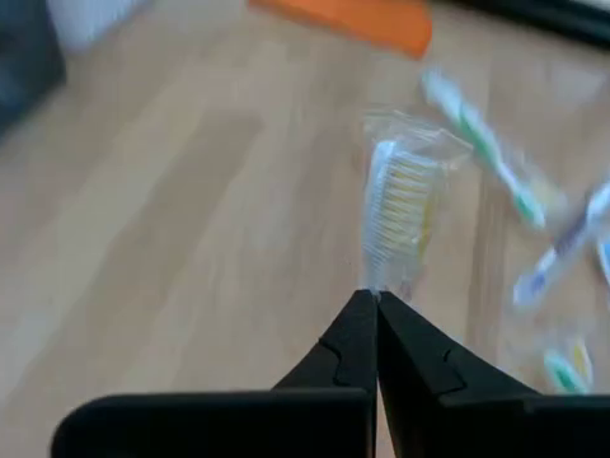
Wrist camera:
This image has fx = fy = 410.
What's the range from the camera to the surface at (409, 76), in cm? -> Approximately 40.1 cm.
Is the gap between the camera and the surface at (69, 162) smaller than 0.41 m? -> Yes.
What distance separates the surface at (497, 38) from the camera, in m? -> Approximately 0.456 m.
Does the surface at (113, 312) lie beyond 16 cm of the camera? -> Yes.
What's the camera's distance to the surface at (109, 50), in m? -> Approximately 0.376 m.
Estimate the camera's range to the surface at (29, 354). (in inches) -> Approximately 9.1 in.
